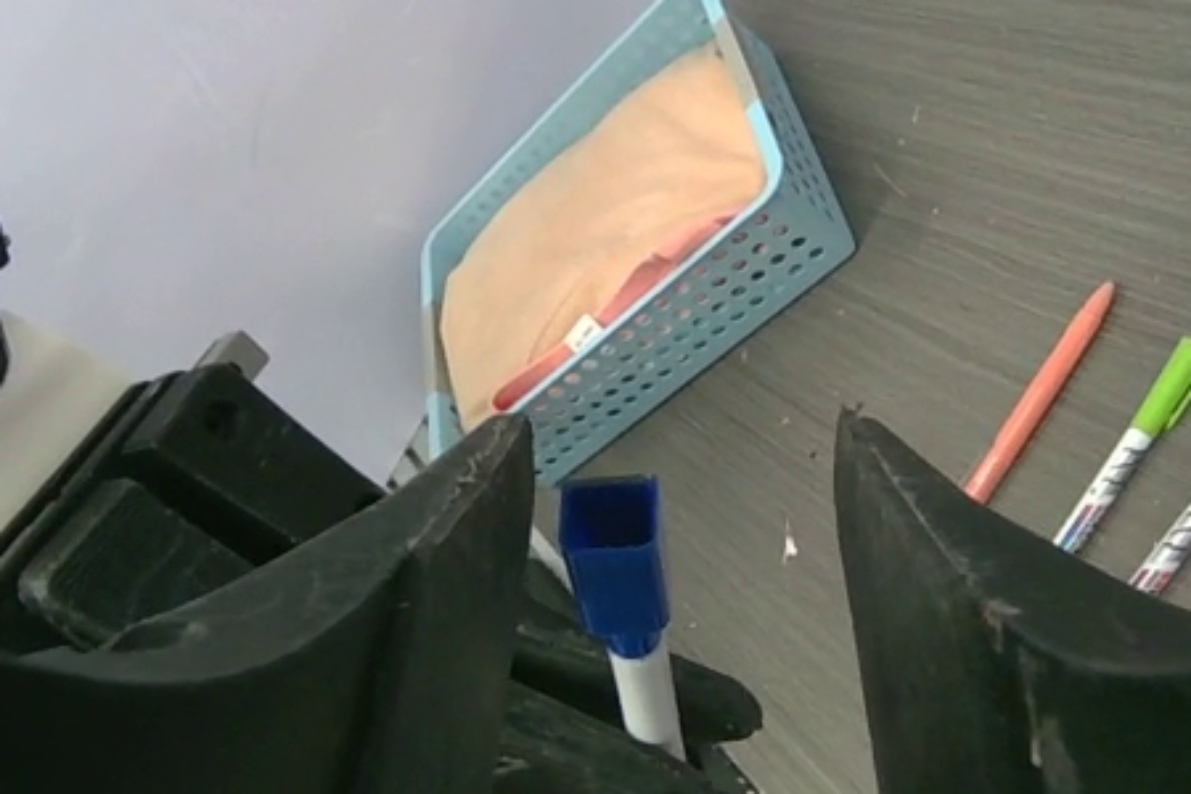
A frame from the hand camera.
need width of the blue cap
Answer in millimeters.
The blue cap is approximately 12 mm in width.

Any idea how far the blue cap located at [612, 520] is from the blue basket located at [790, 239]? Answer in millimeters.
The vector from the blue cap located at [612, 520] to the blue basket located at [790, 239] has a length of 411 mm.

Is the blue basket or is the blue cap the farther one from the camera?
Of the blue basket and the blue cap, the one farther from the camera is the blue basket.

